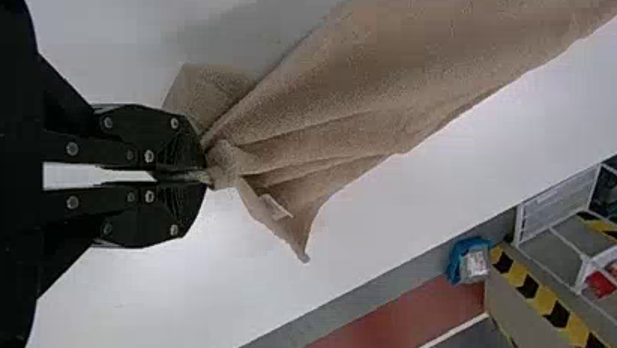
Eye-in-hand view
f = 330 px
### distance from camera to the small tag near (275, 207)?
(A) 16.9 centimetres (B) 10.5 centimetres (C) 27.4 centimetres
(C) 27.4 centimetres

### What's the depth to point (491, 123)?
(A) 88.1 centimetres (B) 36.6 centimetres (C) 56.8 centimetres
(B) 36.6 centimetres

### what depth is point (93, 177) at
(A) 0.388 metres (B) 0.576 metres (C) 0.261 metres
(C) 0.261 metres

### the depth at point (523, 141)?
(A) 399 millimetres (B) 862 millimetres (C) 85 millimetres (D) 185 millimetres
(A) 399 millimetres

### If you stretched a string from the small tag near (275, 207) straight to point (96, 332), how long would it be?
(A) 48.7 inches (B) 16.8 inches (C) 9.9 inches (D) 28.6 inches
(C) 9.9 inches

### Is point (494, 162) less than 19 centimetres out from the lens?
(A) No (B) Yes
(A) No

